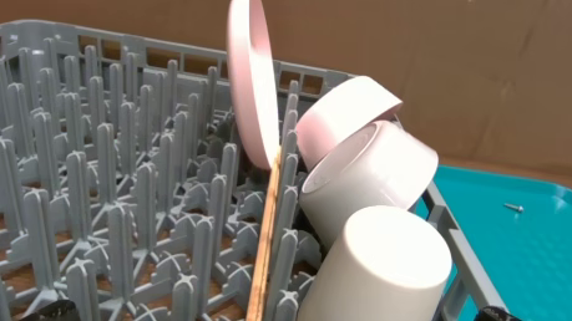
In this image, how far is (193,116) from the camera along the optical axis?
46.8 cm

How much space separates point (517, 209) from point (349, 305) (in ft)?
1.33

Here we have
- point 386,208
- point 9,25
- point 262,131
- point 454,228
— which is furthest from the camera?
point 9,25

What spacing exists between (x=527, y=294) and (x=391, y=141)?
215 mm

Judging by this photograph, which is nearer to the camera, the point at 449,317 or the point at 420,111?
the point at 449,317

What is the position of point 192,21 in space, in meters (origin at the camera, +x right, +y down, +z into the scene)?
(-0.131, -0.195, 0.575)

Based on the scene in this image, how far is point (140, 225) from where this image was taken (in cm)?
32.0

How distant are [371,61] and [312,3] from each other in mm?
117

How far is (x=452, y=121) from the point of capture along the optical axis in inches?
24.67

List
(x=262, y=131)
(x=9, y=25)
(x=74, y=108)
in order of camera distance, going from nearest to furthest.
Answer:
(x=262, y=131) < (x=74, y=108) < (x=9, y=25)

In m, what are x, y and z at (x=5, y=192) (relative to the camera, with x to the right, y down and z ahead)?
(-0.216, 0.024, 0.304)

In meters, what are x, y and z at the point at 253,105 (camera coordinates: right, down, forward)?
(-0.028, -0.047, 0.346)

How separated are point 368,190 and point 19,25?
0.51 meters

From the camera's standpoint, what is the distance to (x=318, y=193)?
31.0cm

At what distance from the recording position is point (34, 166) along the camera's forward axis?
1.226ft

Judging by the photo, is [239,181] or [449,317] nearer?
[449,317]

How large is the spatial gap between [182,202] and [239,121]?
0.10 meters

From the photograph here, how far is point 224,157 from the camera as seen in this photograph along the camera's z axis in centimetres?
34.1

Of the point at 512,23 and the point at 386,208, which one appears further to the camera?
the point at 512,23

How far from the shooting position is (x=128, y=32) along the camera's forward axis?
0.59 meters

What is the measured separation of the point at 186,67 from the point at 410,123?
347mm

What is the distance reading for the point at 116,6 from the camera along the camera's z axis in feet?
1.88

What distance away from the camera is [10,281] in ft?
0.92
